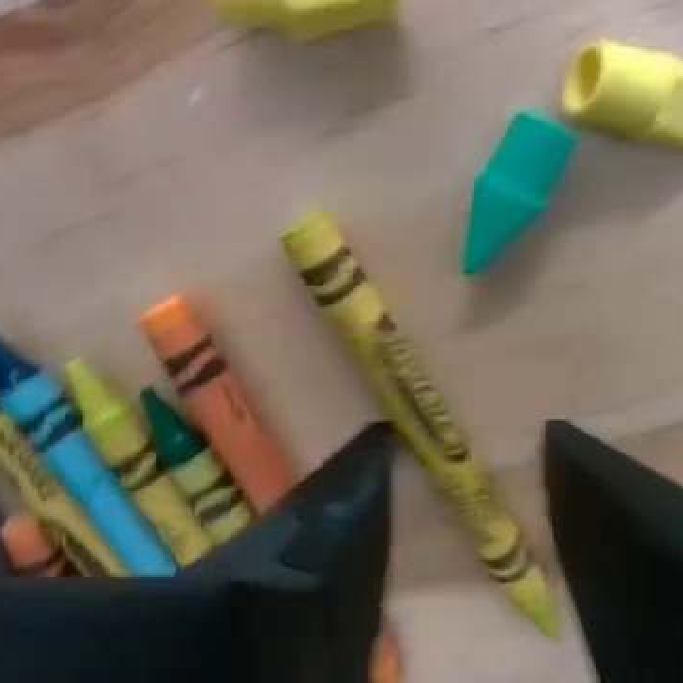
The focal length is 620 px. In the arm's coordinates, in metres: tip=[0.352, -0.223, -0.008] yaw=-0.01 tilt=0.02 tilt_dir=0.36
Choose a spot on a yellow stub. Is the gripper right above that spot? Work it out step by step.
Yellow stub: at (638, 93)
Going straight down, the gripper lands at: (474, 454)
Error right in the picture ≈ 0.020 m
Error up in the picture ≈ 0.059 m
Picture right, in the arm's axes = (cos(yaw), sin(yaw)) = (cos(-0.01), sin(-0.01)) = (1.000, -0.010)
Picture up, in the arm's axes = (-sin(yaw), cos(yaw)) = (0.010, 1.000)
Move = error right · picture right + error up · picture up = 0.020 · (1.000, -0.010) + 0.059 · (0.010, 1.000) = (0.021, 0.059) m
New position = tip + move = (0.352, -0.223) + (0.021, 0.059) = (0.373, -0.164) m
Length of the move = √(0.021² + 0.059²) = 0.063 m
Lined up (within 0.02 m)? 0.063 ≥ 0.02, so no
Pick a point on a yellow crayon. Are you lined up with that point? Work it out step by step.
Yellow crayon: at (319, 253)
Going straight down, the gripper lands at: (474, 454)
Error right in the picture ≈ -0.024 m
Error up in the picture ≈ 0.037 m
Picture right, in the arm's axes = (cos(yaw), sin(yaw)) = (cos(-0.01), sin(-0.01)) = (1.000, -0.010)
Picture up, in the arm's axes = (-sin(yaw), cos(yaw)) = (0.010, 1.000)
Move = error right · picture right + error up · picture up = -0.024 · (1.000, -0.010) + 0.037 · (0.010, 1.000) = (-0.024, 0.037) m
New position = tip + move = (0.352, -0.223) + (-0.024, 0.037) = (0.328, -0.186) m
Length of the move = √((-0.024)² + 0.037²) = 0.044 m
Lined up (within 0.02 m)? 0.044 ≥ 0.02, so no
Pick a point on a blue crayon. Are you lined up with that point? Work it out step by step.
Blue crayon: at (36, 405)
Going straight down, the gripper lands at: (474, 454)
Error right in the picture ≈ -0.074 m
Error up in the picture ≈ 0.011 m
Picture right, in the arm's axes = (cos(yaw), sin(yaw)) = (cos(-0.01), sin(-0.01)) = (1.000, -0.010)
Picture up, in the arm's axes = (-sin(yaw), cos(yaw)) = (0.010, 1.000)
Move = error right · picture right + error up · picture up = -0.074 · (1.000, -0.010) + 0.011 · (0.010, 1.000) = (-0.074, 0.012) m
New position = tip + move = (0.352, -0.223) + (-0.074, 0.012) = (0.278, -0.211) m
Length of the move = √((-0.074)² + 0.012²) = 0.075 m
Lined up (within 0.02 m)? 0.075 ≥ 0.02, so no
